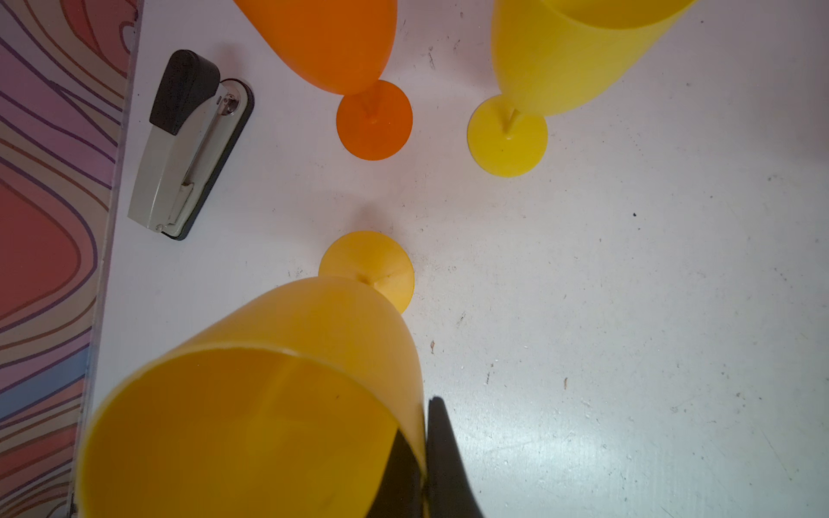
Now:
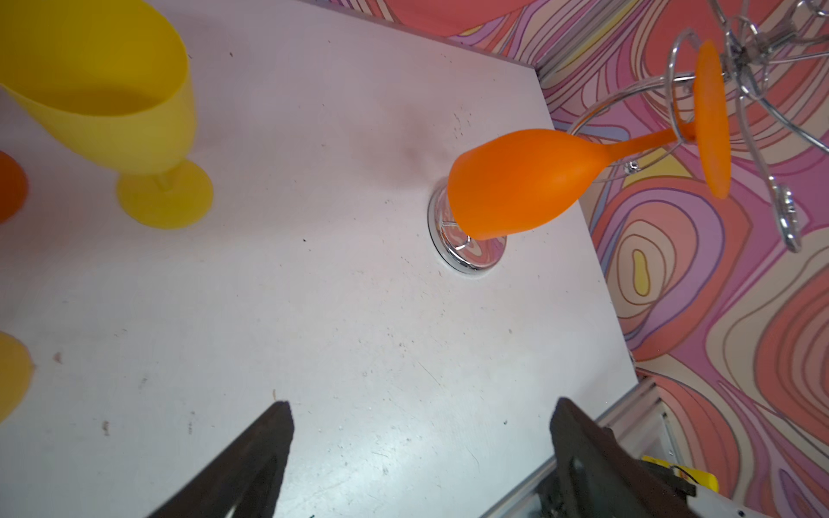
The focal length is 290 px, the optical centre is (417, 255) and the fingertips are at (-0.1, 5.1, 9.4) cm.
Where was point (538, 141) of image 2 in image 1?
out of view
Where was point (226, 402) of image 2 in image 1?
[521, 369]
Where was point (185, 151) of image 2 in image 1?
[585, 98]
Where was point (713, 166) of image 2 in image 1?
out of view
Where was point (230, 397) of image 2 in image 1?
[524, 365]
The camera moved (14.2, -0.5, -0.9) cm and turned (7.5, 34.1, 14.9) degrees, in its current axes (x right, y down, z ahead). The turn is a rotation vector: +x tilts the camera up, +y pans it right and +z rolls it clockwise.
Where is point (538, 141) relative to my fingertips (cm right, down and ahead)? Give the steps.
In image 1: out of view, so can't triangulate
Depth by eye ≈ 21.2 cm
Right of the camera ≈ 8.9 cm
Down from the camera ≈ -7.8 cm
From the fingertips = (right, down, depth) − fingertips = (8.9, -7.8, 21.2) − (-0.1, 5.1, 9.4) = (9.0, -12.9, 11.8) cm
Would the fingertips close on that exact spot? no
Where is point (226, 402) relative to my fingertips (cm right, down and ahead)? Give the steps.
In image 1: (521, 369)
Lens distortion: small
With the camera's turn undone = (521, 369) rotated by (-7.5, -34.1, -14.9) degrees = (376, 399)
Parallax in x = 376 − 226 = 150 px
Pixels from centre = 376 − 417 = -41 px
Depth = (focal length × move right − pixels from centre × move ahead) / parallax = (290 × 14.2 − (-41) × (-0.9)) / 150 = (4118 − 36.9) / 150 = 4081.1 / 150 = 27.2 cm
Right of the camera ≈ -17.9 cm
Down from the camera ≈ 12.9 cm
From the fingertips = (right, down, depth) − fingertips = (-17.9, 12.9, 27.2) − (-0.1, 5.1, 9.4) = (-17.8, 7.8, 17.8) cm
Would the fingertips close on that exact spot? no
